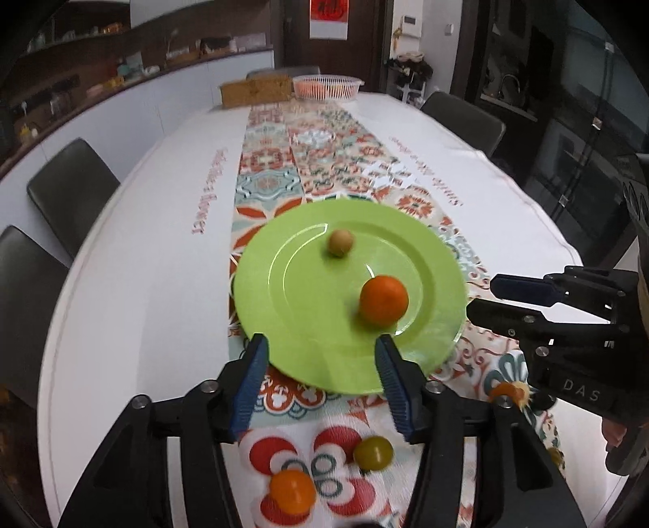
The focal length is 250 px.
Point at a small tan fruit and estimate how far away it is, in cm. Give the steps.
Location: (340, 241)
Edges: (339, 258), (341, 229)
Size in the image = √((341 - 339)² + (258 - 229)²) = 29 px
Physical size ≈ 2.9 cm
Depth = focal length × physical size / size in the image = 250 × 2.9 / 29 = 25.0 cm
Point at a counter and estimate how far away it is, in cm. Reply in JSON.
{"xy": [133, 284], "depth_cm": 23.8}
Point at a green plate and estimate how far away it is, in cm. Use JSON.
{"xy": [283, 344], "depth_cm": 18.6}
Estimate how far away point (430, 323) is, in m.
0.202
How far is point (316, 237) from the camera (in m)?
0.271
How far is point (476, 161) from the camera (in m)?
0.470
